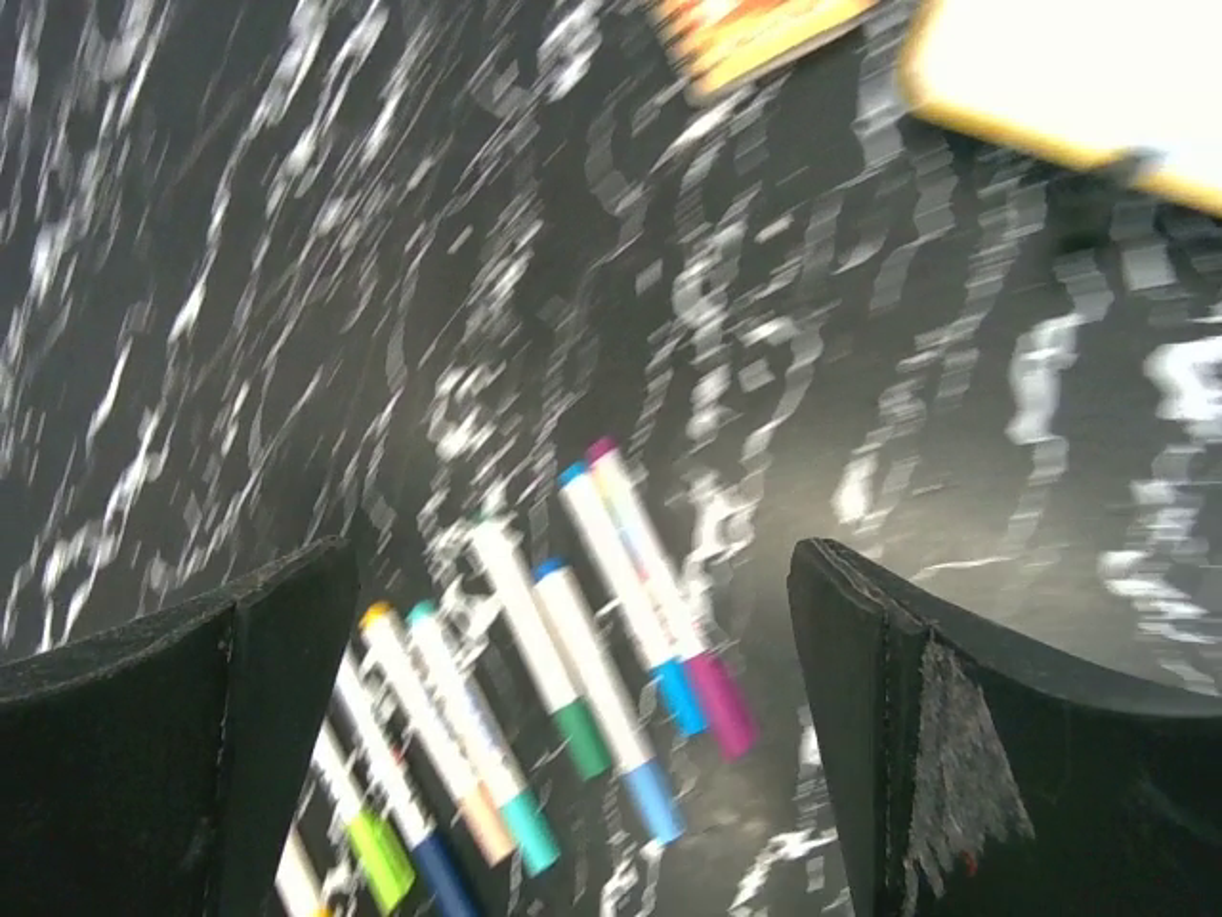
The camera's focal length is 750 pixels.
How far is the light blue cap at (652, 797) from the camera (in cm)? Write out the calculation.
Real size ≈ 3.1 cm
Edge pixels: (639, 766), (672, 841)
Size in the image = √((672 - 639)² + (841 - 766)²) = 82 px
Depth = focal length · real size / size in the image = 750 · 3.1 / 82 = 28.4 cm
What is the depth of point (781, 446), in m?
0.316
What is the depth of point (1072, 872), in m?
0.066
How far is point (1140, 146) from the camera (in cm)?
26.4
